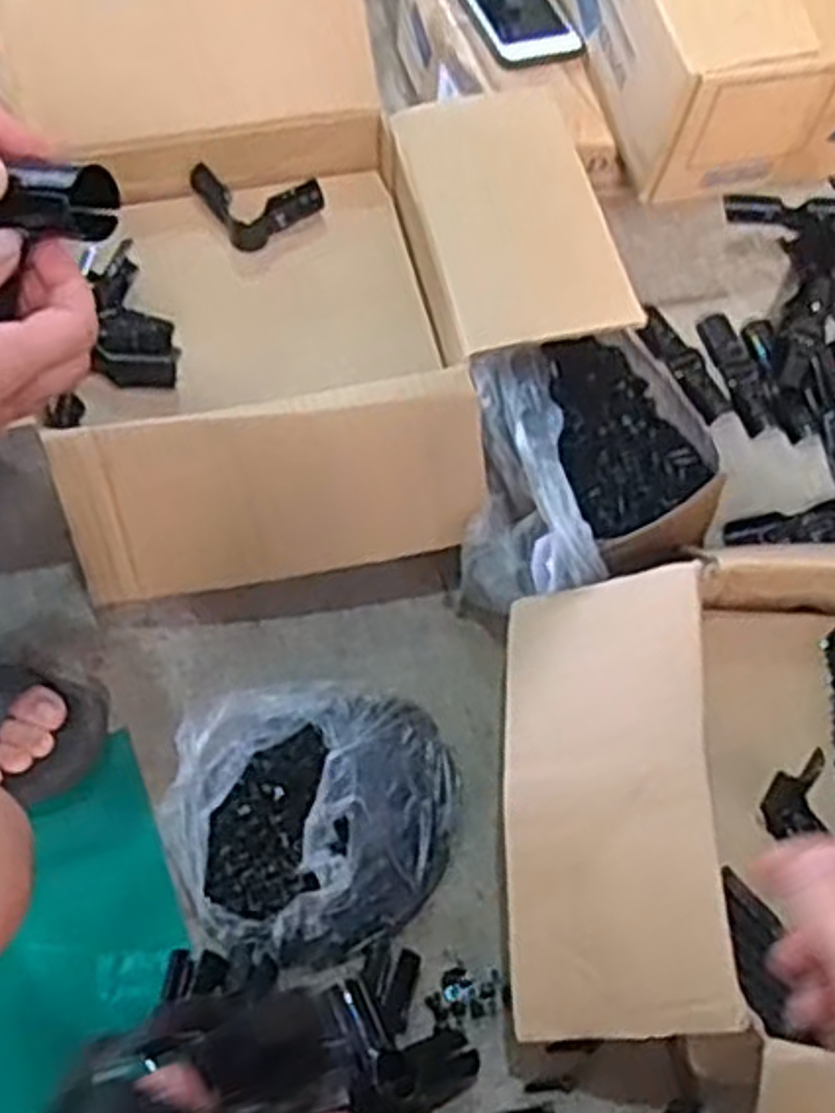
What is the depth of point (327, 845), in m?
0.742
